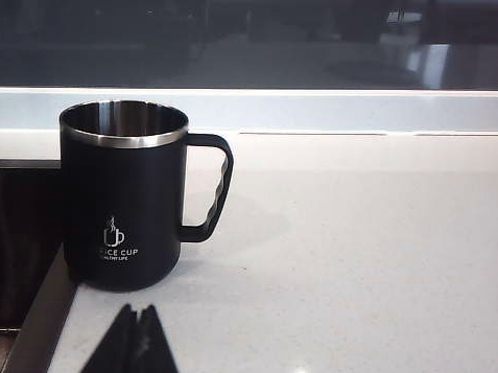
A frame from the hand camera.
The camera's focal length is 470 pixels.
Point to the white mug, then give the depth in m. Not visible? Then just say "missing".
missing
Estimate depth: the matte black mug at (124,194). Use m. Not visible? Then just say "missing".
0.282 meters
